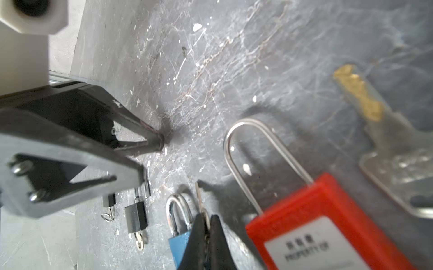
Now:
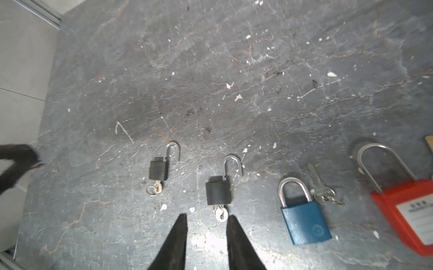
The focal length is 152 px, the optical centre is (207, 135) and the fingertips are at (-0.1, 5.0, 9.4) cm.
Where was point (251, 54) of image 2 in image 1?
[138, 45]
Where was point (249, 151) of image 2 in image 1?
[151, 164]
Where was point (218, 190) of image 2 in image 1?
[130, 215]
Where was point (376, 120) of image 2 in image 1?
[253, 74]
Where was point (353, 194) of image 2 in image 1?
[242, 211]
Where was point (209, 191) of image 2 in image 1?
[126, 217]
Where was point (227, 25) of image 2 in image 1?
[123, 24]
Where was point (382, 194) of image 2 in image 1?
[256, 218]
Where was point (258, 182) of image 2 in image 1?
[161, 202]
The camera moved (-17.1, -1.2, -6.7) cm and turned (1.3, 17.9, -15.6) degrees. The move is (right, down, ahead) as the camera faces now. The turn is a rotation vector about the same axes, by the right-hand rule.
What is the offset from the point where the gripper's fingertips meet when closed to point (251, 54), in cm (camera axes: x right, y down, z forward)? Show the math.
Same point in image 1: (138, 45)
Lens distortion: small
Without the rotation = (138, 45) rotated by (-1.3, -17.9, 15.6) degrees = (106, 8)
Disparity in x = 106 − 251 = -145 px
Pixels from centre = 106 − 207 = -101 px
Depth = (focal length × move right − pixels from centre × move ahead) / disparity = (152 × (-17.1) − (-101) × (-6.7)) / (-145) = (-2599.2 − 676.7) / (-145) = -3275.9 / (-145) = 22.6 cm
Right of the camera ≈ 6.6 cm
Down from the camera ≈ -11.4 cm
Offset = (right, down, depth) − fingertips = (6.6, -11.4, 22.6) − (-0.1, 5.0, 9.4) = (6.7, -16.4, 13.2) cm
Between the fingers? no
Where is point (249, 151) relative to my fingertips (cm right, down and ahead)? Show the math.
Same point in image 1: (151, 164)
Lens distortion: small
Without the rotation = (151, 164) rotated by (-1.3, -17.9, 15.6) degrees = (80, 147)
Disparity in x = 80 − 249 = -169 px
Pixels from centre = 80 − 207 = -127 px
Depth = (focal length × move right − pixels from centre × move ahead) / disparity = (152 × (-17.1) − (-127) × (-6.7)) / (-169) = (-2599.2 − 850.9) / (-169) = -3450.1 / (-169) = 20.4 cm
Right of the camera = (x − centre x) × depth / focal length = (249 − 207) × 20.4 / 152 = 5.6 cm
Down from the camera = (y − centre y) × depth / focal length = (151 − 135) × 20.4 / 152 = 2.1 cm
Offset = (right, down, depth) − fingertips = (5.6, 2.1, 20.4) − (-0.1, 5.0, 9.4) = (5.7, -2.9, 11.0) cm
Between the fingers? no
